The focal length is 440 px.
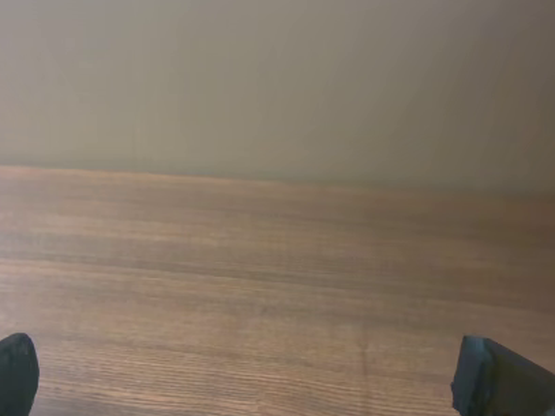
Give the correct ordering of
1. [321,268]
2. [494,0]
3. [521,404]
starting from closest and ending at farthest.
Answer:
1. [521,404]
2. [321,268]
3. [494,0]

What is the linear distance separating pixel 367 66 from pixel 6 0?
47.4cm

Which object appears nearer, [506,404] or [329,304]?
[506,404]

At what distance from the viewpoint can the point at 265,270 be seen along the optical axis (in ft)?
1.436

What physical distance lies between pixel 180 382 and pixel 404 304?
0.678 ft

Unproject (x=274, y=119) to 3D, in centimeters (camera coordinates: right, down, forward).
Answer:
(-0.4, -12.1, 60.4)

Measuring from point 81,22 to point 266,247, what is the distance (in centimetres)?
38.0

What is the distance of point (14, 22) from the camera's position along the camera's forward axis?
553mm

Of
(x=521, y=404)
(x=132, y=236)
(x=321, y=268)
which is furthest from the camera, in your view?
(x=132, y=236)

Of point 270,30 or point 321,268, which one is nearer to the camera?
point 321,268

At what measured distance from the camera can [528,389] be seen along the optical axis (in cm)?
7.6

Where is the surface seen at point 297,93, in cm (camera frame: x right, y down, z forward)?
(2.7, -15.3, 58.7)

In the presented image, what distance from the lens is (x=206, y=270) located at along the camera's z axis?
432mm

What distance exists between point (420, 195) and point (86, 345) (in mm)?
458

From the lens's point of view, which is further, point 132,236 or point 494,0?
point 494,0

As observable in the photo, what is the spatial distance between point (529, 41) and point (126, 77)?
515 mm

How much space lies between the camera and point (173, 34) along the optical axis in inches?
21.93

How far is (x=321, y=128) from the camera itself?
0.608 m

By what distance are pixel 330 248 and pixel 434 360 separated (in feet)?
0.538

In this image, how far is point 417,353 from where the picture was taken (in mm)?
353

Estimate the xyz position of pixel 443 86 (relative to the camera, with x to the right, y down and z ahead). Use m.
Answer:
(0.214, -0.157, 0.578)

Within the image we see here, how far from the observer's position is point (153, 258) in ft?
1.460

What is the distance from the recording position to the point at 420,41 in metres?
0.554
